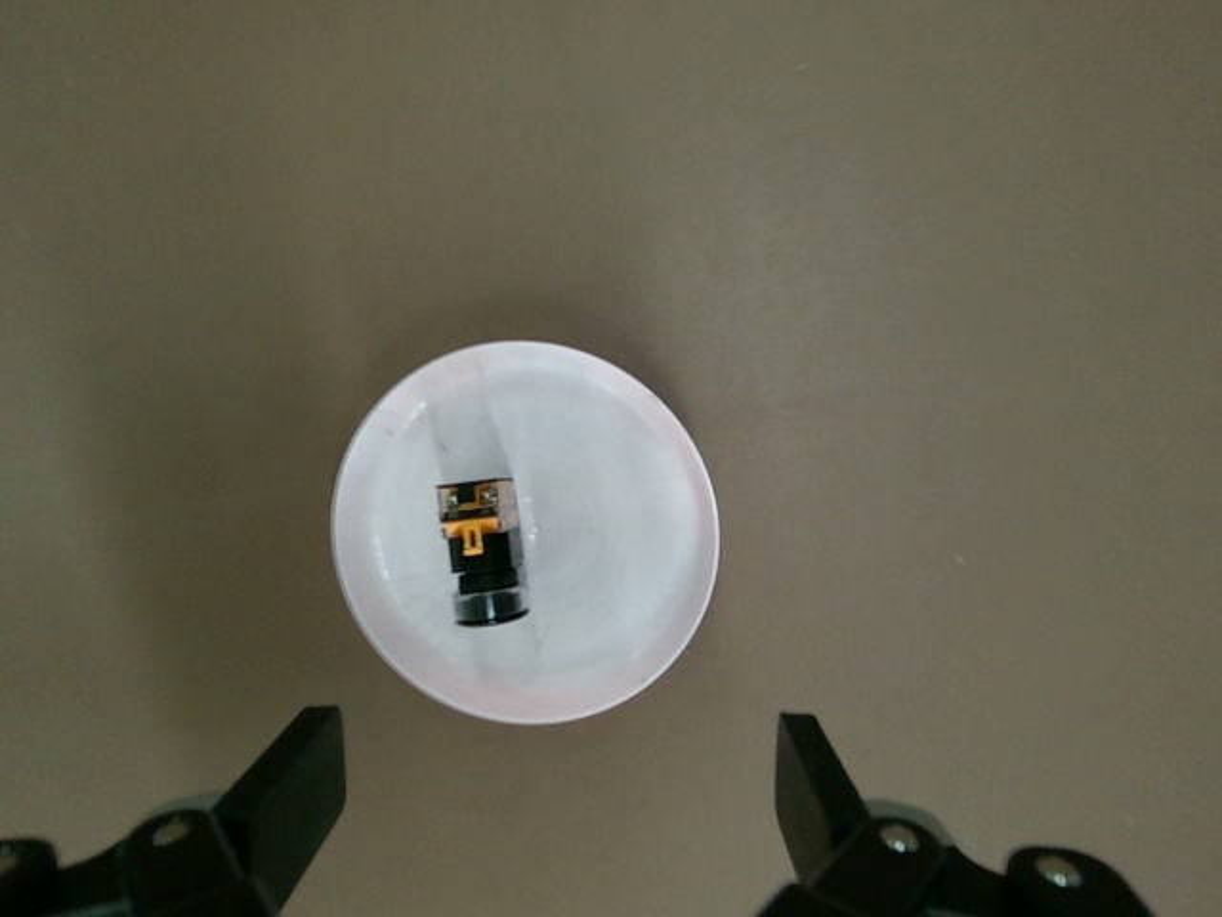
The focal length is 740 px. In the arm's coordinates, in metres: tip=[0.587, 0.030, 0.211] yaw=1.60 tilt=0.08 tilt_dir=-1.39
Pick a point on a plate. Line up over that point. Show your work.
Plate: at (617, 505)
Spot straight below the gripper: (623, 530)
Offset right in the picture ≈ -0.003 m
Offset up in the picture ≈ 0.013 m
Picture right, in the arm's axes = (cos(yaw), sin(yaw)) = (cos(1.60), sin(1.60)) = (-0.029, 1.000)
Picture up, in the arm's axes = (-sin(yaw), cos(yaw)) = (-1.000, -0.029)
Move = offset right · picture right + offset up · picture up = -0.003 · (-0.029, 1.000) + 0.013 · (-1.000, -0.029) = (-0.013, -0.003) m
New position = tip + move = (0.587, 0.030) + (-0.013, -0.003) = (0.574, 0.027) m
Length of the move = √((-0.013)² + (-0.003)²) = 0.013 m
Lined up already (within 0.02 m)? 0.013 < 0.02, so yes
